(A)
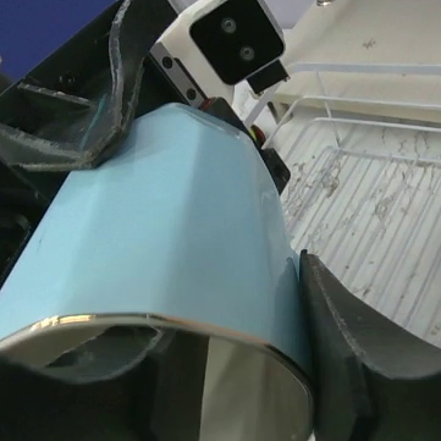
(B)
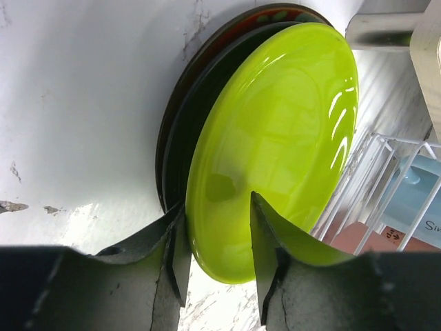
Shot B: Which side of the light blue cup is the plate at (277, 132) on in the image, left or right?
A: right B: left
B
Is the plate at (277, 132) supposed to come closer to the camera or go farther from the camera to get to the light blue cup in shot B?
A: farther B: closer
A
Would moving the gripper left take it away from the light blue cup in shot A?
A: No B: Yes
A
